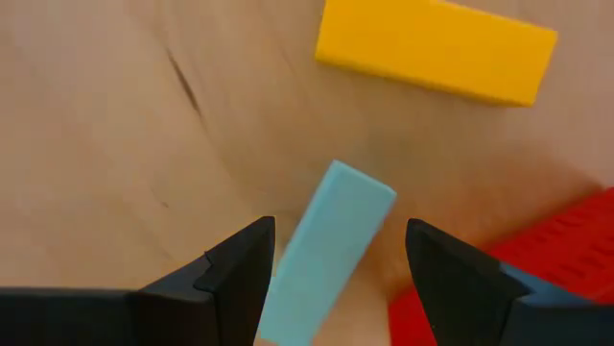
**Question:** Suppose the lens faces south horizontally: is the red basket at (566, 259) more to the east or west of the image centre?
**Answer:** West.

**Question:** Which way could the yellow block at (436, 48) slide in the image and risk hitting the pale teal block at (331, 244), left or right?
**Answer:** Left.

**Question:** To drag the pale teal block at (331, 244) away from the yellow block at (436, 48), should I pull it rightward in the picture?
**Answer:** No.

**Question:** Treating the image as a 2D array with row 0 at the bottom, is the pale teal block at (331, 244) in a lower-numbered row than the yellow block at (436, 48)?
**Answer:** Yes.

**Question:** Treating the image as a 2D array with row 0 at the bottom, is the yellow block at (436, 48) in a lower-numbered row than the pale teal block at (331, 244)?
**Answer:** No.

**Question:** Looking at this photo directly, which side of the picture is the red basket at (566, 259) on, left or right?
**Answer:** Right.

